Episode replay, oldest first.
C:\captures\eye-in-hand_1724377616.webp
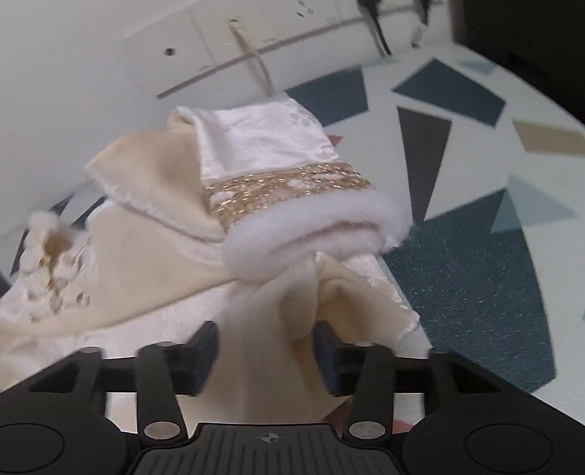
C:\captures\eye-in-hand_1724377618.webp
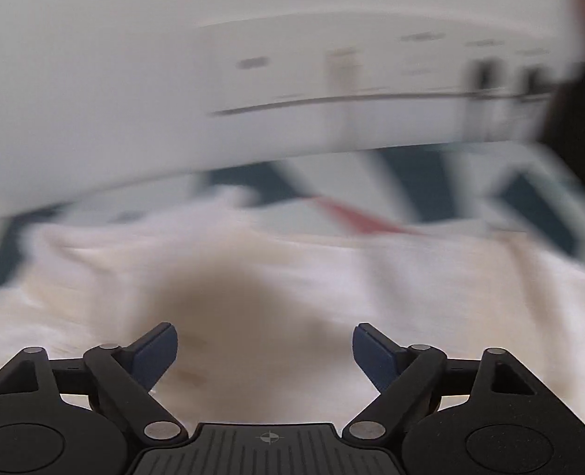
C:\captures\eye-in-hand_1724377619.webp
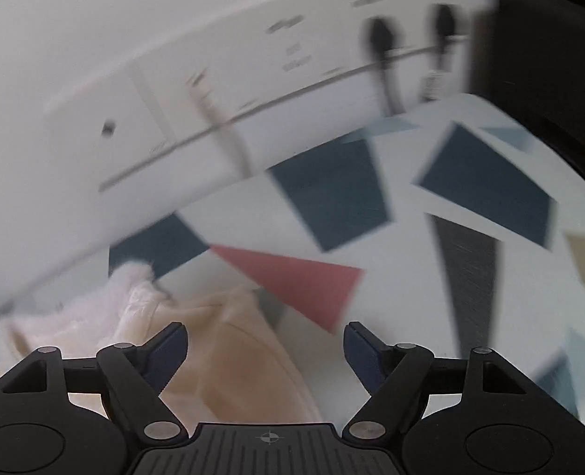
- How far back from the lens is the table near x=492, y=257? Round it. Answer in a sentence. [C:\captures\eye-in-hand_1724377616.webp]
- The range from the camera to the table near x=492, y=257 is 21 cm.
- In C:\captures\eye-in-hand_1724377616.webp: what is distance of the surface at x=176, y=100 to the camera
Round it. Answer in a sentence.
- The estimated depth of the surface at x=176, y=100 from the camera is 41 cm.
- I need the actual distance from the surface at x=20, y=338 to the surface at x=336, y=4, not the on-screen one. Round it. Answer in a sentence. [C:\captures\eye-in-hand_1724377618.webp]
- The straight-line distance between the surface at x=20, y=338 and the surface at x=336, y=4 is 41 cm.
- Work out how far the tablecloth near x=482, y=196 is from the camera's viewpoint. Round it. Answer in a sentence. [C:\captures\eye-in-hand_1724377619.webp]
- The tablecloth near x=482, y=196 lies at roughly 26 cm from the camera.
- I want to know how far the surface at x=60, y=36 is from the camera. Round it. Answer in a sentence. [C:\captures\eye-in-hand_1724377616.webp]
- The camera is separated from the surface at x=60, y=36 by 30 cm.
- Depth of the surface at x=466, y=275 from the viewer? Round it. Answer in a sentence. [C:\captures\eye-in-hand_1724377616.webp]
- The surface at x=466, y=275 sits 21 cm from the camera.
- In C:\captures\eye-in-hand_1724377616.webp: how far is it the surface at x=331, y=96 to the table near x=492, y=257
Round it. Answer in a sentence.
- Measured point to point, the surface at x=331, y=96 and the table near x=492, y=257 are 26 cm apart.
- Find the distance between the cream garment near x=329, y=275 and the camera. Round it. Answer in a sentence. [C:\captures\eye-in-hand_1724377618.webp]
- The cream garment near x=329, y=275 sits 27 cm from the camera.
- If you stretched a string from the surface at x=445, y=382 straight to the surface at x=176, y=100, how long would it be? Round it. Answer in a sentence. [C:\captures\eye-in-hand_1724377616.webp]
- Measured point to point, the surface at x=445, y=382 and the surface at x=176, y=100 are 43 cm apart.
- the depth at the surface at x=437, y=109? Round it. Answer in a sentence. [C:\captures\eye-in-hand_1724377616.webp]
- The surface at x=437, y=109 is at a depth of 32 cm.
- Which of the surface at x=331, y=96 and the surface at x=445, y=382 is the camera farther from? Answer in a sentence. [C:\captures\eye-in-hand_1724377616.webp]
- Of the surface at x=331, y=96 and the surface at x=445, y=382, the more distant from the viewpoint is the surface at x=331, y=96.
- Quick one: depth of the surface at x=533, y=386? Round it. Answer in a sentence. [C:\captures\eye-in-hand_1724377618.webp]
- Along the camera's viewing axis, the surface at x=533, y=386 is 7 cm out.
